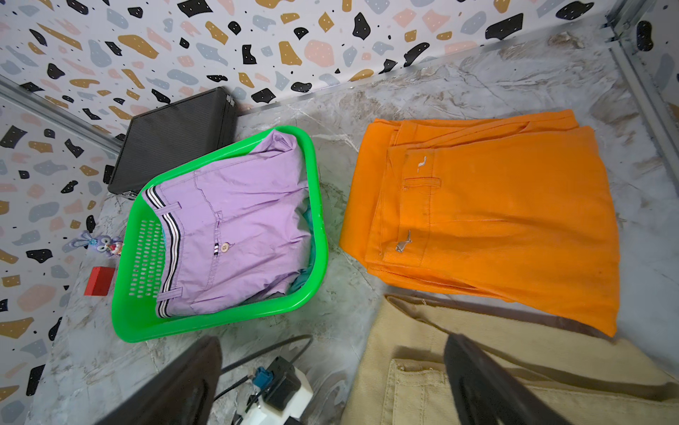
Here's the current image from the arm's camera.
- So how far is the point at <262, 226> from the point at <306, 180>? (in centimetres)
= 9.7
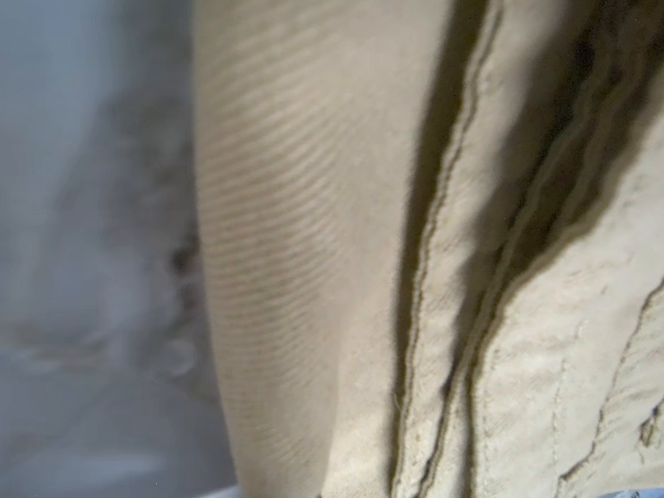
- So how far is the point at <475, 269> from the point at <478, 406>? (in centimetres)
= 4.2
